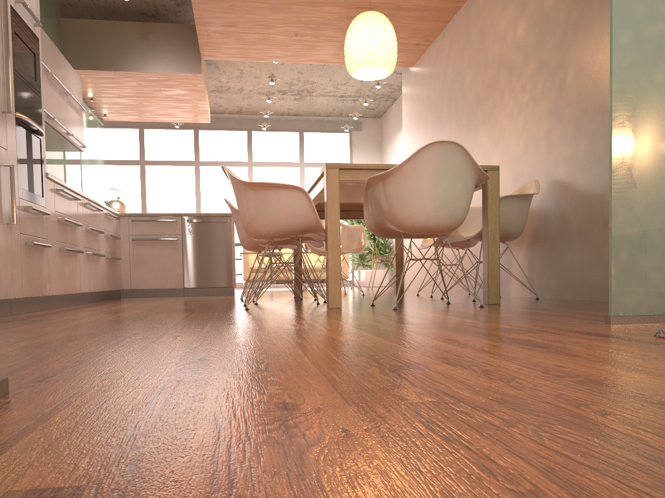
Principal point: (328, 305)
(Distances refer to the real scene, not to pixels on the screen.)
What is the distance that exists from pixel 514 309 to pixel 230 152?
30.5ft

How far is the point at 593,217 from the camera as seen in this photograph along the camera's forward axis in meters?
3.61

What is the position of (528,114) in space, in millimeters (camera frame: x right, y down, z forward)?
(1530, -1452, 4370)

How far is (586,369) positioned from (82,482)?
0.86m

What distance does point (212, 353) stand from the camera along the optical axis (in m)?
1.34

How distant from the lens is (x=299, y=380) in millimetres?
964

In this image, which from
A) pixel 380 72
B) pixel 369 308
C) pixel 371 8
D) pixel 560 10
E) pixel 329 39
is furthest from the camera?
pixel 329 39

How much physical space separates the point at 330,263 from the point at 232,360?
2.03 metres

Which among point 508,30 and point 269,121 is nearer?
point 508,30

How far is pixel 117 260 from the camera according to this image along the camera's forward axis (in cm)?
588

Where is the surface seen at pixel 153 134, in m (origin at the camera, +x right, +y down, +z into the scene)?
(-3.34, -3.25, 10.95)

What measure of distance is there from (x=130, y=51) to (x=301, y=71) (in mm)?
2996

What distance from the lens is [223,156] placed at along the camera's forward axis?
11163 millimetres

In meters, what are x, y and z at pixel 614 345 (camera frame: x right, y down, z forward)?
(0.67, 0.10, 1.35)

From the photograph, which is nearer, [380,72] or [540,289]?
[540,289]

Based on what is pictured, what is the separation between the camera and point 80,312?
328 cm

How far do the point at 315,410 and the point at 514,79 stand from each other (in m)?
4.55

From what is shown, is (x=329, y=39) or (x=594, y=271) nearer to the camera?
(x=594, y=271)

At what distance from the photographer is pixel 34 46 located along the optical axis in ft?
11.8

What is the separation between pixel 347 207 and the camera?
496 centimetres

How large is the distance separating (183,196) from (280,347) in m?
10.2

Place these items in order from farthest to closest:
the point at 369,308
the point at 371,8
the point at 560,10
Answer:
the point at 371,8 > the point at 560,10 > the point at 369,308

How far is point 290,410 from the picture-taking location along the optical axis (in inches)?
29.4
